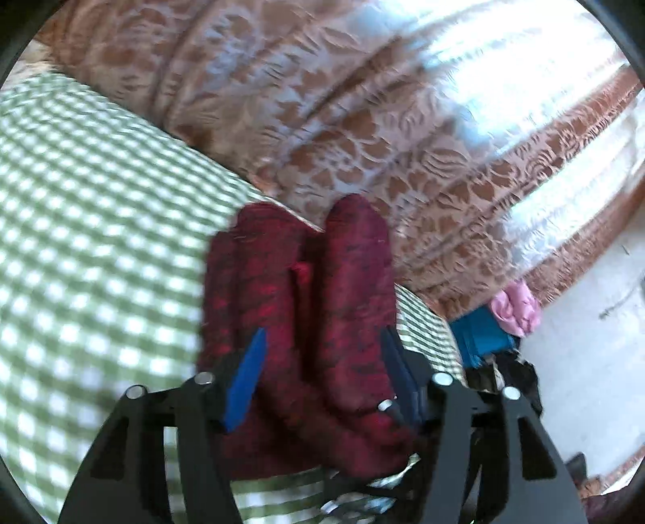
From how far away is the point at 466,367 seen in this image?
36.09 inches

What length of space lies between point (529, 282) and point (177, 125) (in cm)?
136.5

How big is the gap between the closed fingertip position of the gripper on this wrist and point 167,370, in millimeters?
135

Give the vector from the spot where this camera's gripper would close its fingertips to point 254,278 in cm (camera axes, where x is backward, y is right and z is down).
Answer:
(-8.7, -6.0, -2.7)

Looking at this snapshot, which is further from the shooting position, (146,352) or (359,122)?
(359,122)

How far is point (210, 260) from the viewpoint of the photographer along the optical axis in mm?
250

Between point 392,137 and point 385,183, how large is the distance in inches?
5.16

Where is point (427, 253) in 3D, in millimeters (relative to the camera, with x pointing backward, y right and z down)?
(-610, 279, -42)

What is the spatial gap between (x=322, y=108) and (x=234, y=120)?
0.147m

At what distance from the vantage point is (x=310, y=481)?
0.180 meters

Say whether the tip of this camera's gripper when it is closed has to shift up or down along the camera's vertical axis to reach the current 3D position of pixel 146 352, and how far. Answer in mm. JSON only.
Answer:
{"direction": "down", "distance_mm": 31}

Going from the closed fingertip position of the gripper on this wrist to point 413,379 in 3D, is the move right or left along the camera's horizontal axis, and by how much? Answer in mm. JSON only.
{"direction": "right", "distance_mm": 33}

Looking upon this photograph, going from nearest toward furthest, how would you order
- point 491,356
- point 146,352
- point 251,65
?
point 146,352, point 251,65, point 491,356

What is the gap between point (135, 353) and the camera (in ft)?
0.477

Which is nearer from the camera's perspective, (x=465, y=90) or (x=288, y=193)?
(x=465, y=90)

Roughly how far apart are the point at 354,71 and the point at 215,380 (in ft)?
1.331

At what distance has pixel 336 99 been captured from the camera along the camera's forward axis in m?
0.323

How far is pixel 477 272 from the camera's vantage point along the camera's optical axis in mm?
763

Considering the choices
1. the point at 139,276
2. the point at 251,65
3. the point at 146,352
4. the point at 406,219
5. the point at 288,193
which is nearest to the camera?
the point at 146,352

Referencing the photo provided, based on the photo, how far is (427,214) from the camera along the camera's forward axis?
1.805 feet

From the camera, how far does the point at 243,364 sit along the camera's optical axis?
0.289 feet

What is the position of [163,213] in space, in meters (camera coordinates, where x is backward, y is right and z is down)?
(-0.237, -0.183, -0.064)

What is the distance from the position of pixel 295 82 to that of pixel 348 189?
25.3cm

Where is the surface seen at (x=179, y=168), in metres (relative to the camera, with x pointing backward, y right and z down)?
(-0.295, -0.206, -0.147)

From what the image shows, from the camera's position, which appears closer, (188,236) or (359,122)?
(188,236)

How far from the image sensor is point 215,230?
0.288 meters

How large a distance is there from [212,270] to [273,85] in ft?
0.915
